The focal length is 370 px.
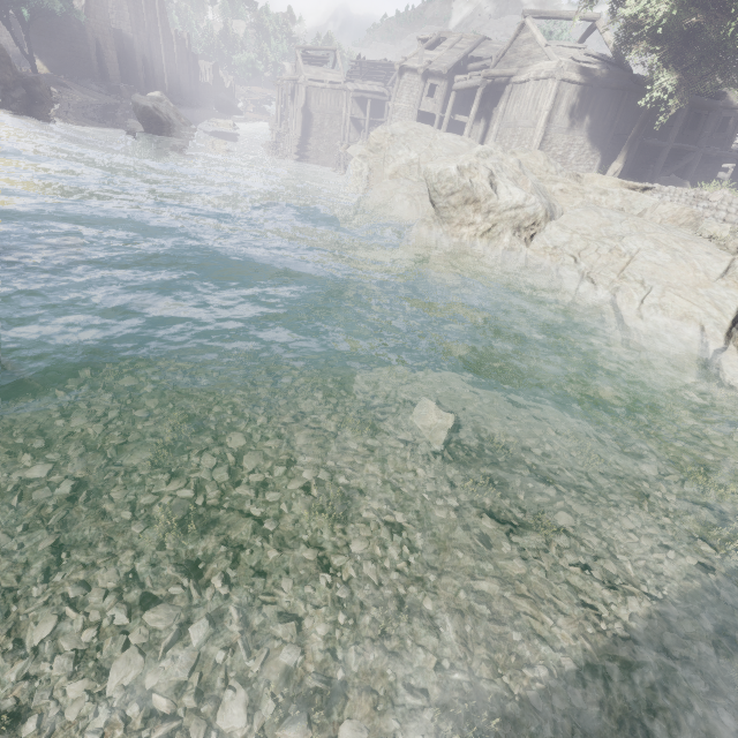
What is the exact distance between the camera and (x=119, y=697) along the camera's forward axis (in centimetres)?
263

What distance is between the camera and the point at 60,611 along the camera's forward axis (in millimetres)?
3031

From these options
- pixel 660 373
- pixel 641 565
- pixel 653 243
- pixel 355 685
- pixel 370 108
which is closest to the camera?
pixel 355 685

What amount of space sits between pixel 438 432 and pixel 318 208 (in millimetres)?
11786

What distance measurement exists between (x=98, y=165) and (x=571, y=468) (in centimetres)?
2226

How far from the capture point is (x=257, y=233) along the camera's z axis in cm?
1301

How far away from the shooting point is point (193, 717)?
8.52 ft

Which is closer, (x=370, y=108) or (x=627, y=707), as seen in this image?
(x=627, y=707)

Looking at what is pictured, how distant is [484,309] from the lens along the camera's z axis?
383 inches

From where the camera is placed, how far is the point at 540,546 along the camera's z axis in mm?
3957

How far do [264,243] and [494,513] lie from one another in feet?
35.5

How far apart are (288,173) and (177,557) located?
27.9 m

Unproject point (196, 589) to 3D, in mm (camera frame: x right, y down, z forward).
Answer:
(-1508, 1932, 3229)

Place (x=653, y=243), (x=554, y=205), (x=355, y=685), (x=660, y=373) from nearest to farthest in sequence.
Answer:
(x=355, y=685)
(x=660, y=373)
(x=653, y=243)
(x=554, y=205)

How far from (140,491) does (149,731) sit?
6.88 ft

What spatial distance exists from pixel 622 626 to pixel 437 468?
2.23 m

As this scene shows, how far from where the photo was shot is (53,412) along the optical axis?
15.6ft

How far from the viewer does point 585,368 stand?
355 inches

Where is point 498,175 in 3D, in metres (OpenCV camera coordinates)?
(3.86, -5.75, 10.99)

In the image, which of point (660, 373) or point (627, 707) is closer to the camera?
point (627, 707)

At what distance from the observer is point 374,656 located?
9.78 ft

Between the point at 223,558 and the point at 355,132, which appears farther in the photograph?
the point at 355,132

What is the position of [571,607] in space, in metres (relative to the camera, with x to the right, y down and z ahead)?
(1.89, 2.23, 3.45)
